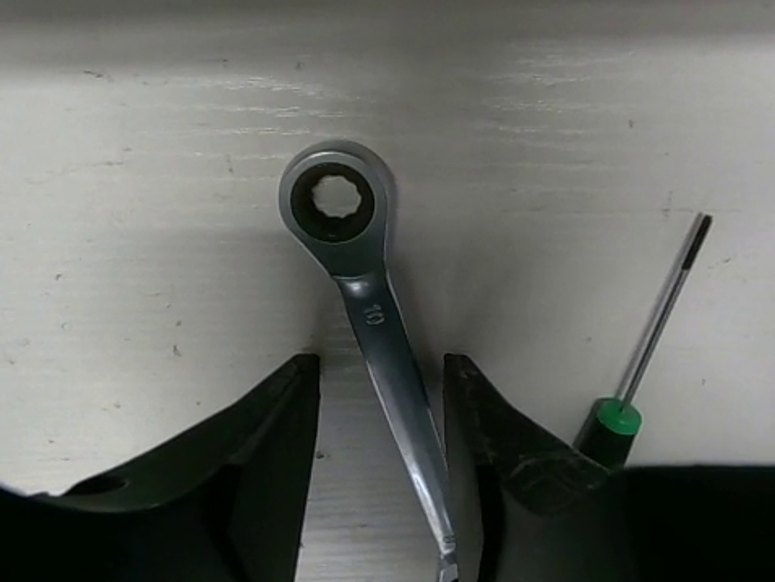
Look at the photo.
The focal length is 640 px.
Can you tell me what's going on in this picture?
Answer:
A silver ratcheting wrench and a screwdriver with a green and black handle lie on a pale, wood-grained surface, with a dark gripper's open jaws in the foreground.
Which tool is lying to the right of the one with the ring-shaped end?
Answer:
a screwdriver
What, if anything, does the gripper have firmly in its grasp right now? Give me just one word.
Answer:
Nothing
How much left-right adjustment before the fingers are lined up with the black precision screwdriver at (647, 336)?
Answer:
6.2 centimeters right.
